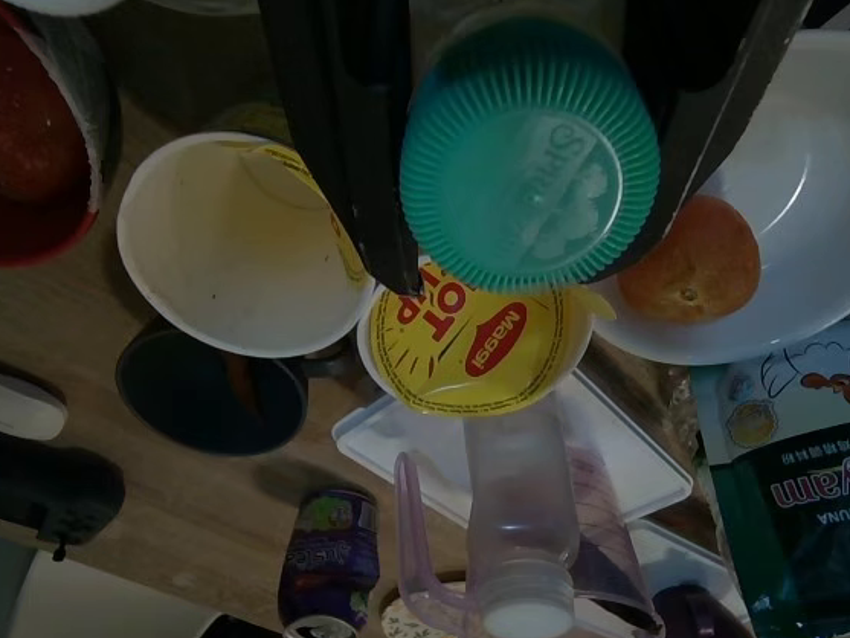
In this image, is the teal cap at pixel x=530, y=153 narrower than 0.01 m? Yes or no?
no

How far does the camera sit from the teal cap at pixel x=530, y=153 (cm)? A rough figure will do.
7 cm

